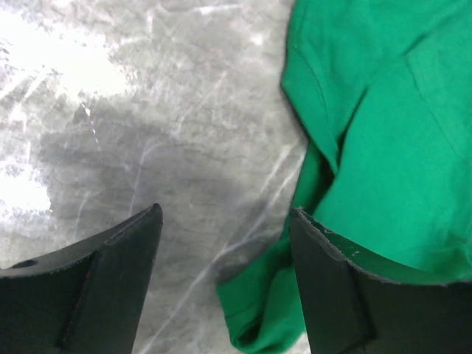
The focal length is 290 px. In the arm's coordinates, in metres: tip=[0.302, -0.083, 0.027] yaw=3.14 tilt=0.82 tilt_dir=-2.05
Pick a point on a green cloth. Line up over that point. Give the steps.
Green cloth: at (377, 77)
Where the gripper would land: (211, 205)
Offset right in the picture ≈ 0.119 m
Offset up in the picture ≈ 0.078 m
Picture right, in the arm's axes = (cos(yaw), sin(yaw)) = (cos(3.14), sin(3.14)) = (-1.000, 0.002)
Picture up, in the arm's axes = (-sin(yaw), cos(yaw)) = (-0.002, -1.000)
Move = offset right × picture right + offset up × picture up = 0.119 × (-1.000, 0.002) + 0.078 × (-0.002, -1.000) = (-0.119, -0.078) m
Target = tip + move = (0.302, -0.083) + (-0.119, -0.078) = (0.183, -0.161) m
Distance to move = √((-0.119)² + (-0.078)²) = 0.142 m
Lined up before the move (within 0.02 m)? 0.142 ≥ 0.02, so no
